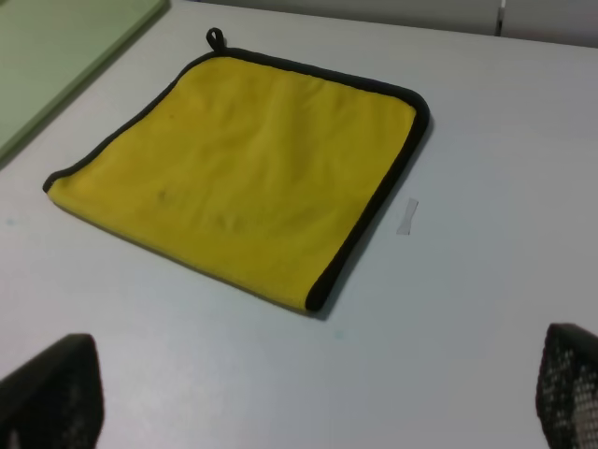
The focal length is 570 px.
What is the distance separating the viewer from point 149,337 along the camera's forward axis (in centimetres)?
40.8

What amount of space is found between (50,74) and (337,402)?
1.622 ft

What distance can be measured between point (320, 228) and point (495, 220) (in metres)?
0.134

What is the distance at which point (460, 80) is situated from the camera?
1.810 feet

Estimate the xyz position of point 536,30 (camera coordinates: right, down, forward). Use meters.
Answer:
(0.236, -0.194, 0.577)

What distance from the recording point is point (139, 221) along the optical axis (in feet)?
1.544

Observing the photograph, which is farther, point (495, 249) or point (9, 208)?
point (9, 208)

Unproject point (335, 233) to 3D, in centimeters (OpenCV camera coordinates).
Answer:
(2.7, 0.7, 43.5)

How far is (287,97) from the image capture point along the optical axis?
54.2 centimetres

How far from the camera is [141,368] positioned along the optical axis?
15.48 inches

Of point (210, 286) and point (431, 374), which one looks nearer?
point (431, 374)

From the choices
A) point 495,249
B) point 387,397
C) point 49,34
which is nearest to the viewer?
point 387,397

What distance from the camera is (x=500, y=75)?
550mm

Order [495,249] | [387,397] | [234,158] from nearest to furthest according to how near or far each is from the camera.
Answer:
1. [387,397]
2. [495,249]
3. [234,158]

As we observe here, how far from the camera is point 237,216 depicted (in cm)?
45.8

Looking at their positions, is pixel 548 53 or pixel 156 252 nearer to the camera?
pixel 156 252

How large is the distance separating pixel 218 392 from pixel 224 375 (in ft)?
0.039

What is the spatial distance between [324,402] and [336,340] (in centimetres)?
4.4

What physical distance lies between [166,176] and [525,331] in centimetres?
31.4

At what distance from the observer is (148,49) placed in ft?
2.131

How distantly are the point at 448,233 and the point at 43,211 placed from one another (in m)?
0.344

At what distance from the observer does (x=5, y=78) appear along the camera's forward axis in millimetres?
645

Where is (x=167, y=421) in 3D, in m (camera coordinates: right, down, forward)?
(-0.085, 0.126, 0.367)
